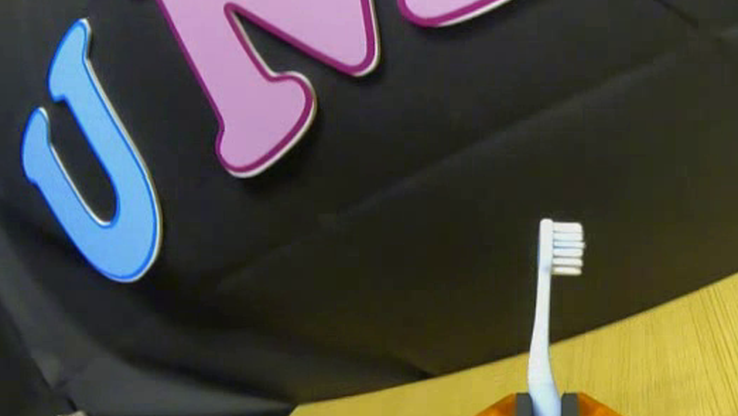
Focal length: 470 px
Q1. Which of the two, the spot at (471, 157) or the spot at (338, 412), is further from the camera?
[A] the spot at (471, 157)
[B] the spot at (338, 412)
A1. B

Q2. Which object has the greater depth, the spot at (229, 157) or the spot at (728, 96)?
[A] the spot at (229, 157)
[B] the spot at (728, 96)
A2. A

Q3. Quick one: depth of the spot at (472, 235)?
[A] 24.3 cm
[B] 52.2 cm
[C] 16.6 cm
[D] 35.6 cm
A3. D

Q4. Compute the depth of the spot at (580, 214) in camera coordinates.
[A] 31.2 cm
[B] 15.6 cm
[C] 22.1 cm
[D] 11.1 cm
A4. A

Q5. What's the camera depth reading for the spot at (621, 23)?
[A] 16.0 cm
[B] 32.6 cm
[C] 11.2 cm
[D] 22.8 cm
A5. D

